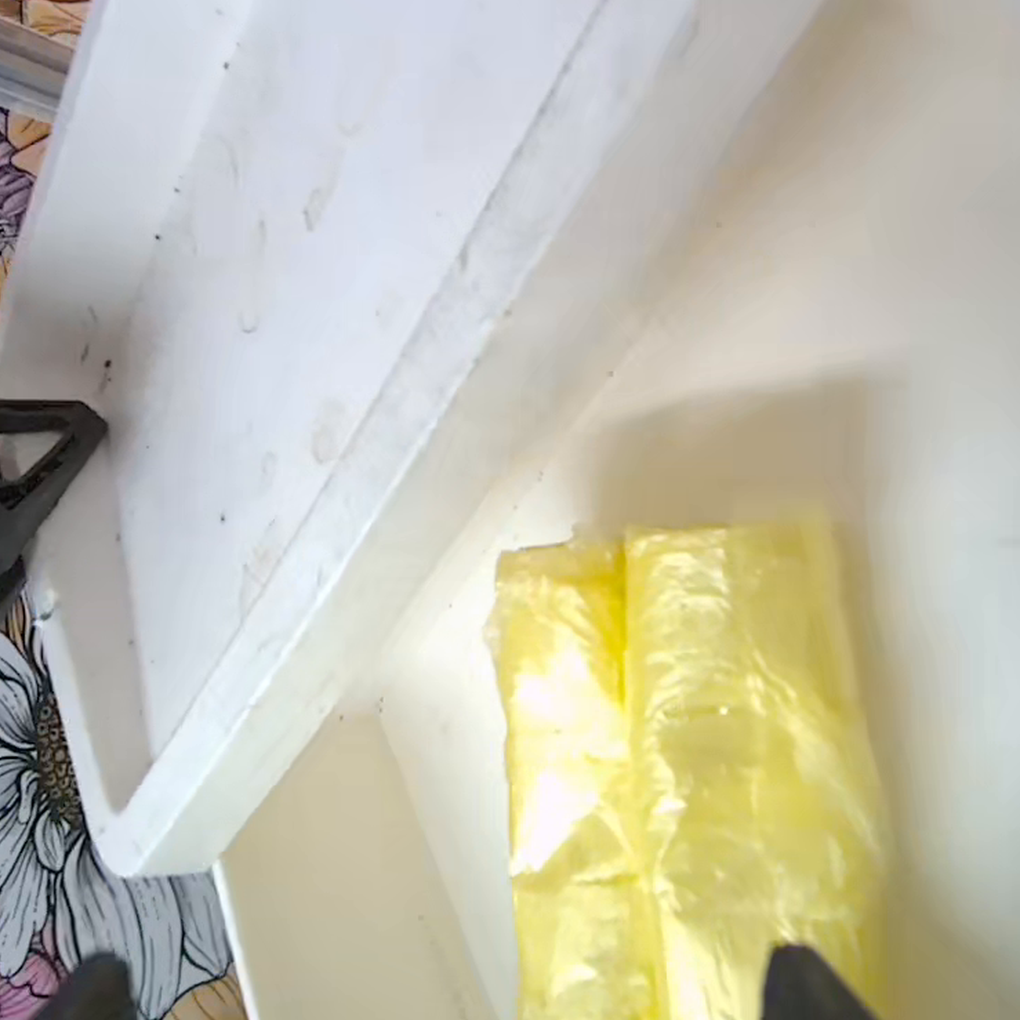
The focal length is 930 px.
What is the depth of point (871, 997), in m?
0.15
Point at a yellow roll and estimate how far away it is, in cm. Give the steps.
Pixel: (758, 786)
Opposite edges: (645, 857), (883, 833)
Apparent size = √((883 - 645)² + (857 - 833)²) = 239 px
Real size ≈ 4.0 cm
Distance = focal length · real size / apparent size = 930 · 4.0 / 239 = 15.6 cm
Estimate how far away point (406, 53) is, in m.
0.20
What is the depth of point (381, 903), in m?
0.25
